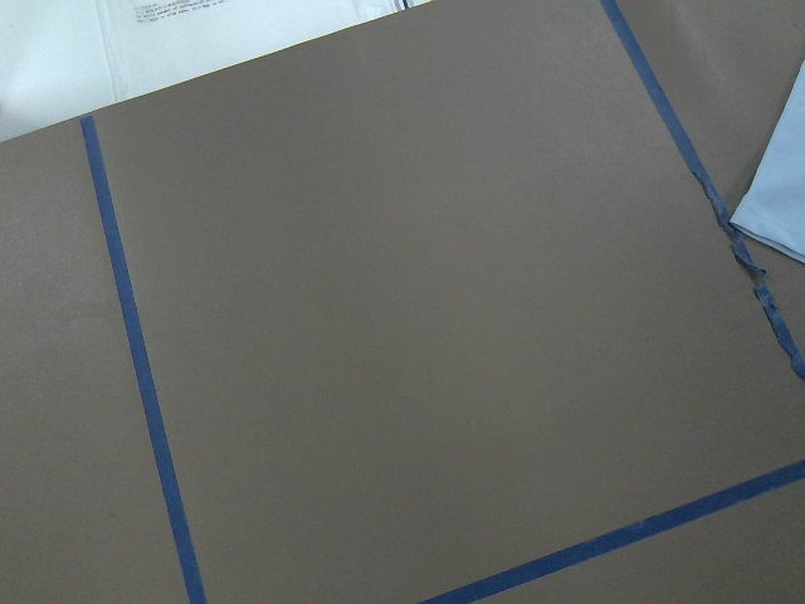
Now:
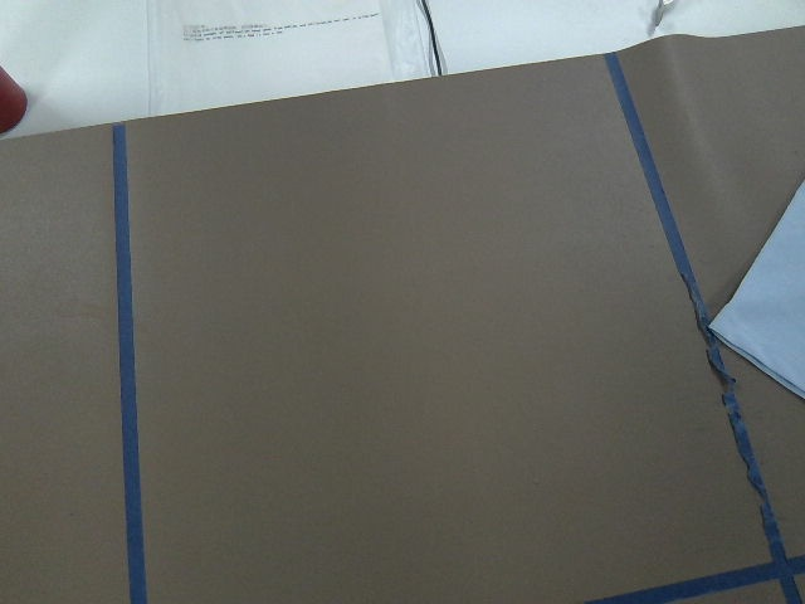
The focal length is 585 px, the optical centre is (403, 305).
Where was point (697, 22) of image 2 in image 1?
out of view
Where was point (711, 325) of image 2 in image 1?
[732, 219]
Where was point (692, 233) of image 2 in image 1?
[698, 127]
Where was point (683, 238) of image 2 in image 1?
[690, 134]
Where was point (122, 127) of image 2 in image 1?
[90, 118]
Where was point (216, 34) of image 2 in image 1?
[171, 10]
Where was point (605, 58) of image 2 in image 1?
out of view
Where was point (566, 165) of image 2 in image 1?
[556, 79]
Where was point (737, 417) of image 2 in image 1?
[773, 308]
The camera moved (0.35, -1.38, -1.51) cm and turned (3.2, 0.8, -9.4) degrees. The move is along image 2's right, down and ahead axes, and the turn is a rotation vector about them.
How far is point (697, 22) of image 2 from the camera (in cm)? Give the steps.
Same point in image 1: out of view, so can't triangulate
Depth by eye: about 63.2 cm
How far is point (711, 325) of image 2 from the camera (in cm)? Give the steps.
Same point in image 1: (732, 219)
Lens distortion: small
Corrected for the turn = (732, 219) rotated by (-3.2, -0.8, 9.4) degrees = (727, 306)
Disparity in y = 306 - 325 = -19 px
Pixels from centre = 306 - 305 = 1 px
Depth = (focal length * move down - pixels from centre * move ahead) / disparity = (585 * (-1.38) - 1 * (-1.51)) / (-19) = (-807.3 - (-1.51)) / (-19) = -805.79 / (-19) = 42.4 cm
